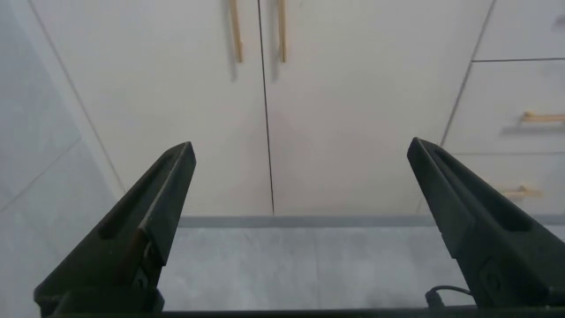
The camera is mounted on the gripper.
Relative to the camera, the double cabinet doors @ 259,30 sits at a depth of 0.53 m.
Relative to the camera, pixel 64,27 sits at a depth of 0.52 m.
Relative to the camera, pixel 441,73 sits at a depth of 0.58 m.
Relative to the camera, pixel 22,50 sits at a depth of 0.52 m.
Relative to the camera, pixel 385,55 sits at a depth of 0.56 m.
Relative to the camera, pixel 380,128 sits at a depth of 0.66 m.
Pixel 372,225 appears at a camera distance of 0.94 m.
